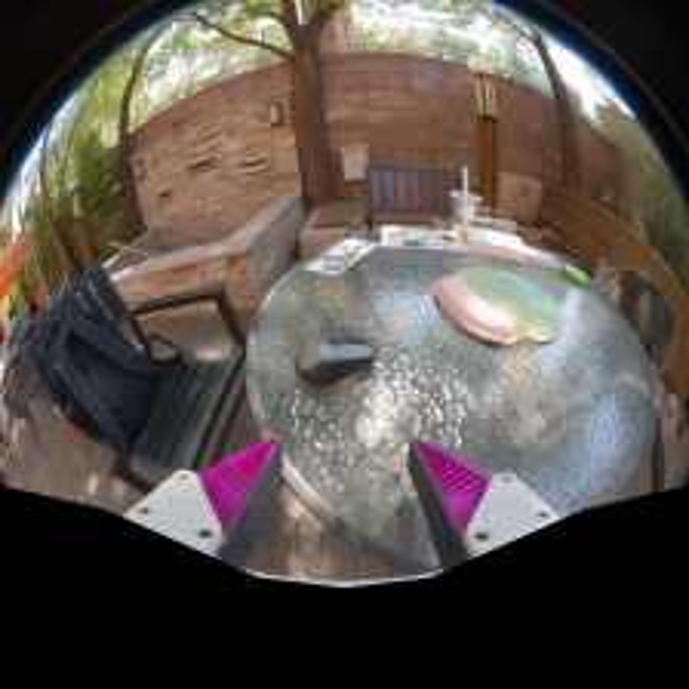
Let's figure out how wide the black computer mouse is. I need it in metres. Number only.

0.049

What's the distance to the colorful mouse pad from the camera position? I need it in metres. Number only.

0.388

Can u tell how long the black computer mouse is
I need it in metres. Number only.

0.082

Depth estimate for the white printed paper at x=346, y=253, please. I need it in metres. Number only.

0.569

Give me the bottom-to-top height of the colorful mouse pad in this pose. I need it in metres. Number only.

0.025

